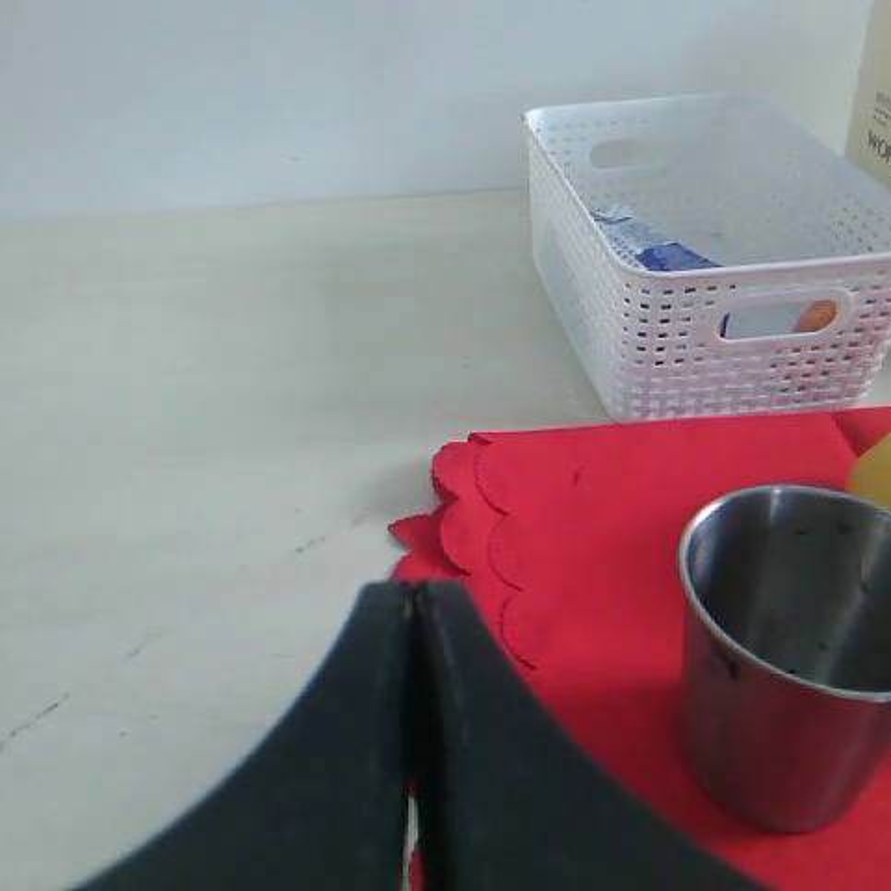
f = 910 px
Does the cup appear on the left or right relative to the tool tip? right
Along the gripper's pointing direction, how far is the fingertip plane from the cup? roughly 14.8 cm
